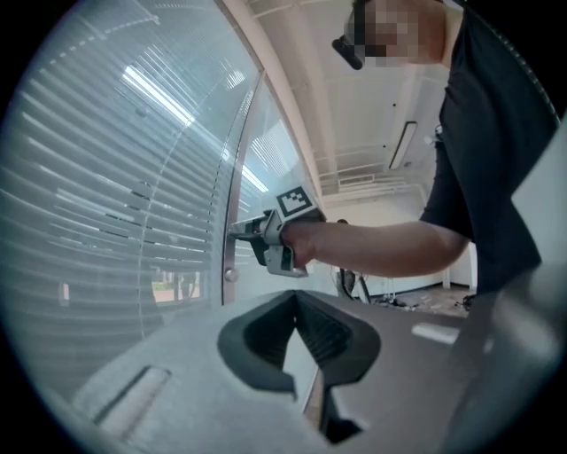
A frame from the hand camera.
1. Does the camera see point 283,248 at a greater distance than point 381,217? (yes/no)
no
2. Does the camera see point 387,147 at a greater distance than point 268,287? (yes/no)
yes
3. Does the camera see point 321,117 at a greater distance than point 361,196? (yes/no)
no
4. What is the depth value of point 307,225? Answer in centimetres.
22
5. how far between point 307,225 and point 268,287
Answer in centimetres.
36
